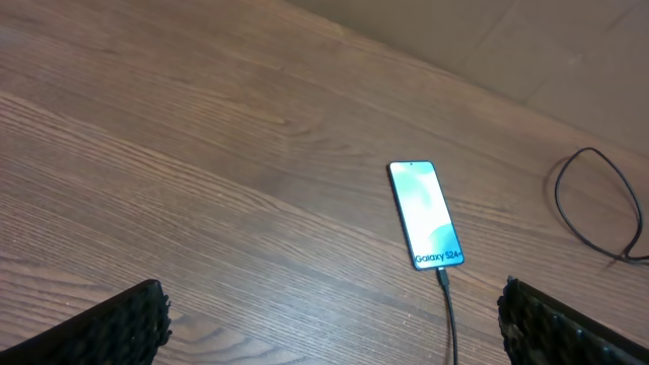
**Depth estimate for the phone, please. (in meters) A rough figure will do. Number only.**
0.46

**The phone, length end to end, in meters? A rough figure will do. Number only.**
0.15

